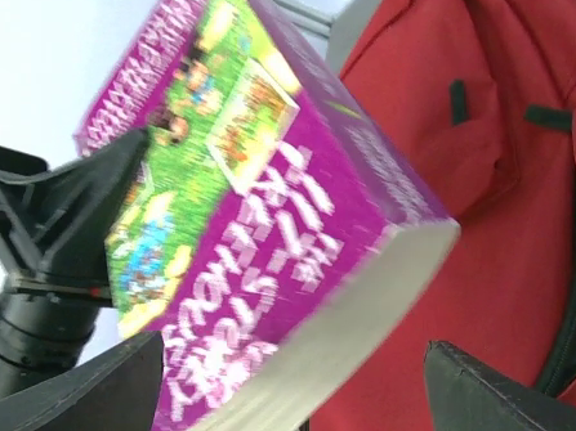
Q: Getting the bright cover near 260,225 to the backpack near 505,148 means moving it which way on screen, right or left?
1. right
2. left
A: 1
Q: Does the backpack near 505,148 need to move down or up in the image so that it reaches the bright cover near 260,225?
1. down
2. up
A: 1
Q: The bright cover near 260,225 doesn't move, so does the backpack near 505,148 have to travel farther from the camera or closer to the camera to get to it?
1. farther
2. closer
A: 2
